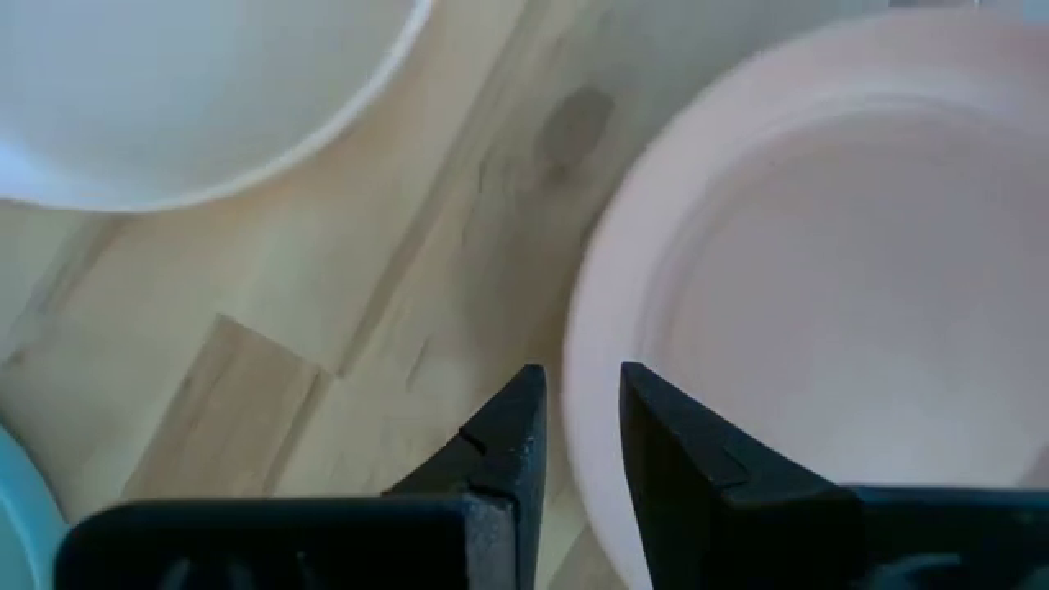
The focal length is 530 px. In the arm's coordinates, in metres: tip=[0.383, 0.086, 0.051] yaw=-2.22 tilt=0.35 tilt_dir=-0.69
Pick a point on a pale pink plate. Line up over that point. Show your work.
Pale pink plate: at (813, 277)
Spot straight below the gripper: (564, 353)
Offset right in the picture ≈ 0.080 m
Offset up in the picture ≈ 0.024 m
Picture right, in the arm's axes = (cos(yaw), sin(yaw)) = (cos(-2.22), sin(-2.22)) = (-0.605, -0.797)
Picture up, in the arm's axes = (-sin(yaw), cos(yaw)) = (0.797, -0.605)
Move = offset right × picture right + offset up × picture up = 0.080 × (-0.605, -0.797) + 0.024 × (0.797, -0.605) = (-0.029, -0.078) m
New position = tip + move = (0.383, 0.086) + (-0.029, -0.078) = (0.354, 0.008) m
Length of the move = √((-0.029)² + (-0.078)²) = 0.083 m
Already lined up (within 0.02 m)? 0.083 ≥ 0.02, so no
